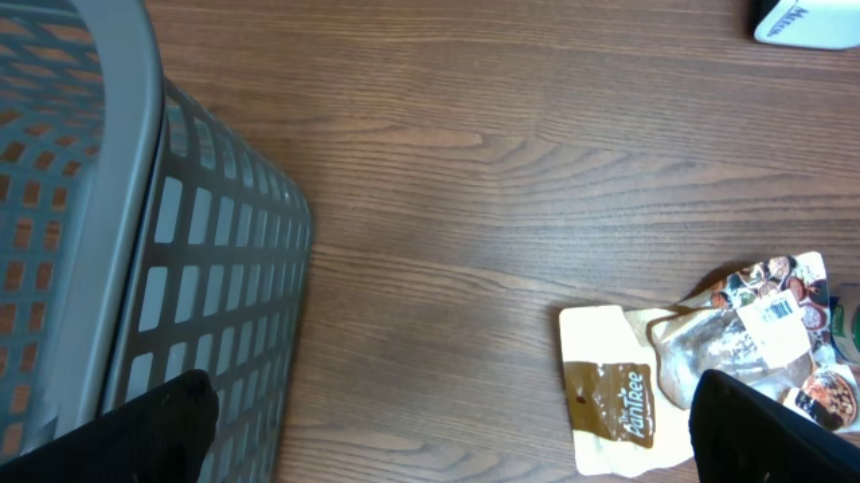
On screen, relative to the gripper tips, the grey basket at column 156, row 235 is higher.
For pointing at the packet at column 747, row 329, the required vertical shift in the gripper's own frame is down.
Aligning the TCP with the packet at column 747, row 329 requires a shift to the right.
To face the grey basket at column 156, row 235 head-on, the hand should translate 10.4 centimetres to the left and 0.3 centimetres up.
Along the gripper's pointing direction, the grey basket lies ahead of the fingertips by 7.8 centimetres.
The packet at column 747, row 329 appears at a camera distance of 33.3 centimetres.
